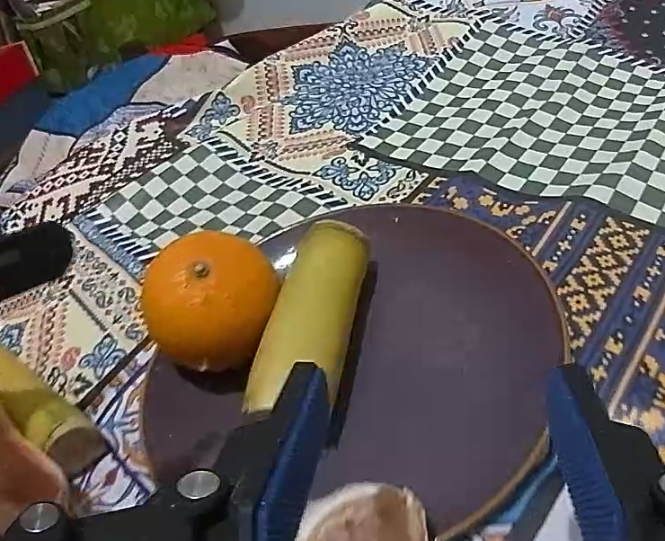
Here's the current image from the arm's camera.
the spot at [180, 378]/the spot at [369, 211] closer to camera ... The spot at [180, 378]
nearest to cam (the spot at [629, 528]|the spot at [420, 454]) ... The spot at [629, 528]
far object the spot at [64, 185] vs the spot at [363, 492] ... The spot at [64, 185]
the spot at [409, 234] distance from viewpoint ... 285 mm
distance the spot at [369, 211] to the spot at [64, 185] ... 303 mm
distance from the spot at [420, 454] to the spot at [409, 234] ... 120 mm
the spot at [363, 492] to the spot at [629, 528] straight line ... 110 mm
